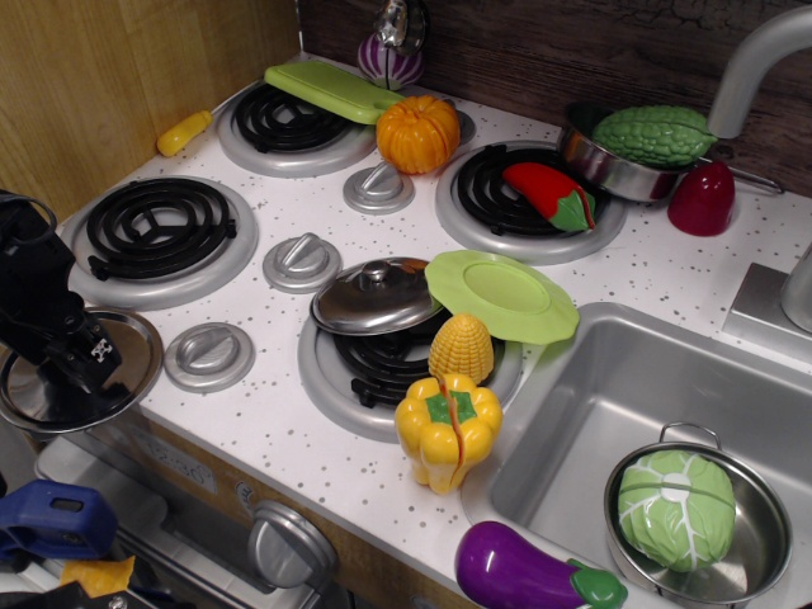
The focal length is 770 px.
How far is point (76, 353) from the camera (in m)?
0.406
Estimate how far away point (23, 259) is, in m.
0.389
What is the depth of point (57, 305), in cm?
39.8
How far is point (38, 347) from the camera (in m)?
0.461
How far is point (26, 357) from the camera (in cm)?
45.5
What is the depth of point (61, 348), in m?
0.400
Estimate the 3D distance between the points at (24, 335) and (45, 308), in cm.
6.5
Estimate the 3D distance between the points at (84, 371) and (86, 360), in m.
0.006
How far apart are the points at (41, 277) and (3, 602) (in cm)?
18.7
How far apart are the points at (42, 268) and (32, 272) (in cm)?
0.6
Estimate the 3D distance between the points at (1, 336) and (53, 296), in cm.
6.1
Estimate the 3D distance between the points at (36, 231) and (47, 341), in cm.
10.0
